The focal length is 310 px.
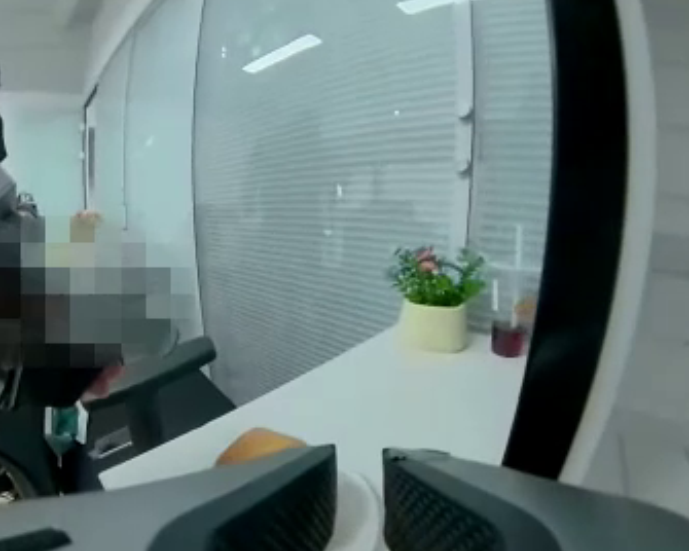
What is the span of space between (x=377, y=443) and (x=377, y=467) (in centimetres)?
3.5

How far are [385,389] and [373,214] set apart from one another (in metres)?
0.445

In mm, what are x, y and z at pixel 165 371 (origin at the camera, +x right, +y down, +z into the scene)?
(-284, 148, 440)

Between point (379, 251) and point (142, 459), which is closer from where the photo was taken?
point (142, 459)

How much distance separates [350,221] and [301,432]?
1.817 ft

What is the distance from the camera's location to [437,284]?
500mm

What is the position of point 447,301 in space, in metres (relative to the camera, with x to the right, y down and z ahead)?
(0.174, 0.043, 0.505)

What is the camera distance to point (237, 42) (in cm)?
93.7

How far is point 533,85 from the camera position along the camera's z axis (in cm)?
46.0

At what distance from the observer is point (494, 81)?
501mm

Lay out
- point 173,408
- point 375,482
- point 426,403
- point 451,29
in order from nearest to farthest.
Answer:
point 375,482, point 426,403, point 451,29, point 173,408

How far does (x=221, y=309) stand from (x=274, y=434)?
1.098m

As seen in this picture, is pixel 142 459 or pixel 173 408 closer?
pixel 142 459

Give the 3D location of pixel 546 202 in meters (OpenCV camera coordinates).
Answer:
(0.359, -0.135, 0.490)

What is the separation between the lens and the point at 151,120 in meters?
1.456

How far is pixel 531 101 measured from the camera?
1.540 ft

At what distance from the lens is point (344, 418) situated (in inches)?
12.72

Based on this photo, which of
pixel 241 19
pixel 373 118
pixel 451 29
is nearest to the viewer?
pixel 451 29

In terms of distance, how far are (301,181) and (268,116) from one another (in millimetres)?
259

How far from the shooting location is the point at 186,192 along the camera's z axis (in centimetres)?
125.4

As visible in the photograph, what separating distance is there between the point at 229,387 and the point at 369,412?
1143 mm

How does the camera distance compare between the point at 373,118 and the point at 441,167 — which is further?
the point at 373,118

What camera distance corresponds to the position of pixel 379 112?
0.665 m
